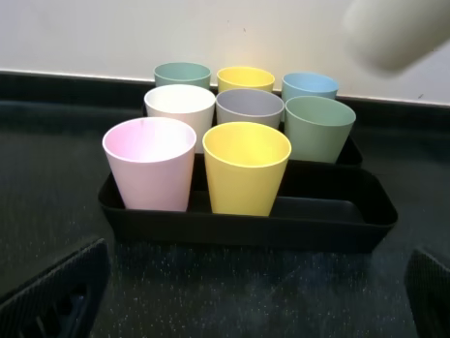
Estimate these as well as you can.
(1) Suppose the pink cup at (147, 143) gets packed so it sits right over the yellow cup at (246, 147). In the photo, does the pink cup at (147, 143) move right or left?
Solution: Right.
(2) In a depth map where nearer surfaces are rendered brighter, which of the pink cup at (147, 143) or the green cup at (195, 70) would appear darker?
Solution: The green cup.
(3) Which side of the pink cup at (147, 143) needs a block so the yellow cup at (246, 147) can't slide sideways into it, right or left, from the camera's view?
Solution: Right.
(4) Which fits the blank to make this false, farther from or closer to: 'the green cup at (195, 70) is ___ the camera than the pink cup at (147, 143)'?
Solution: Closer to.
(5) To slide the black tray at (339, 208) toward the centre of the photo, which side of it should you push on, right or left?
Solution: Right.
